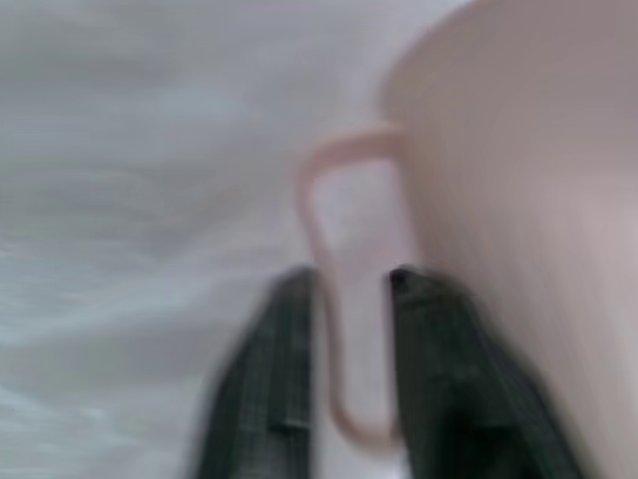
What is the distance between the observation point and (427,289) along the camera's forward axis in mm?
81

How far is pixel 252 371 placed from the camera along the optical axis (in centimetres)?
6.6

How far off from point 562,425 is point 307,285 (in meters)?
0.045

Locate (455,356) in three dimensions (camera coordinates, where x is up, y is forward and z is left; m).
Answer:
(-0.017, 0.067, -0.020)

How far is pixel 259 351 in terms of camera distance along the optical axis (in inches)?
2.73

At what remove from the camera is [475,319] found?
0.073 meters

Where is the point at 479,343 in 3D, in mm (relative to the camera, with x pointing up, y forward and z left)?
(-15, 68, -23)

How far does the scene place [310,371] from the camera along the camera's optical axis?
69 mm

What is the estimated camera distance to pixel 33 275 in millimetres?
109

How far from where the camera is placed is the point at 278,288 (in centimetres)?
8.7

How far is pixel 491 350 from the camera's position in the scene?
0.219 ft

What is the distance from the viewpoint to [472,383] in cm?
6.3

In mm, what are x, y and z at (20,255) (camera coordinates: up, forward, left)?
(-4, 109, 72)
